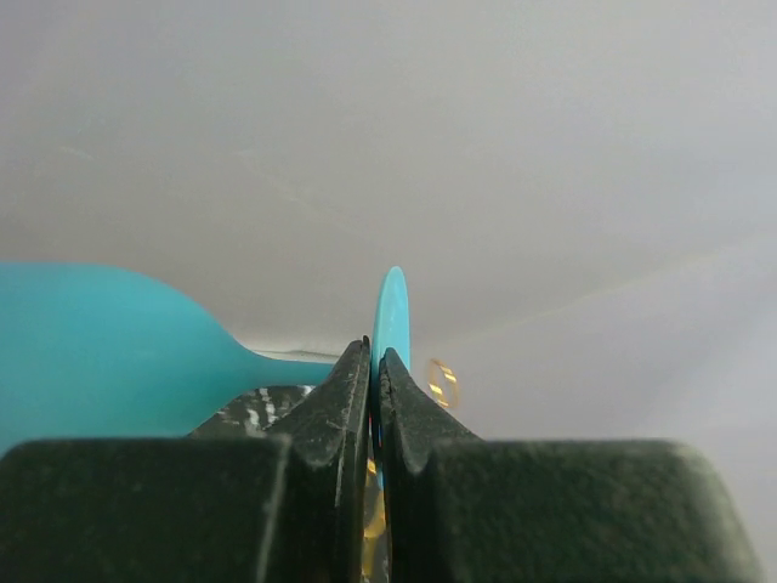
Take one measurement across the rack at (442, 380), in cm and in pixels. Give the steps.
True size: about 6.5 cm
Edges: (427, 383), (458, 383)
Size in pixels = 458 - 427 = 31 px
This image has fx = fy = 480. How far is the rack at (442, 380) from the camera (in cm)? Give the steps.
Depth = focal length * true size / size in pixels = 480 * 6.5 / 31 = 100.6 cm
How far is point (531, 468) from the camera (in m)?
0.033
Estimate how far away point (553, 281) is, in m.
0.765
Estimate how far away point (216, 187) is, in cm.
37.3
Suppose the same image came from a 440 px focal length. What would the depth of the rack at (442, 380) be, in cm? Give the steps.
Depth = focal length * true size / size in pixels = 440 * 6.5 / 31 = 92.3 cm
